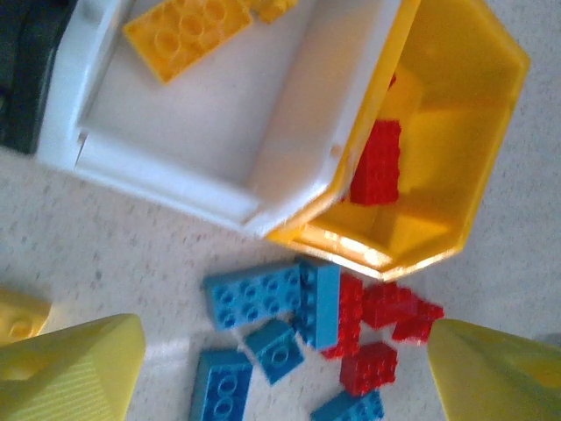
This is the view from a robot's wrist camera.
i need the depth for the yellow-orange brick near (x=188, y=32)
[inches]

7.0

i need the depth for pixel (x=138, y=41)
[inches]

6.7

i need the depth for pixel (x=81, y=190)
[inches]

7.4

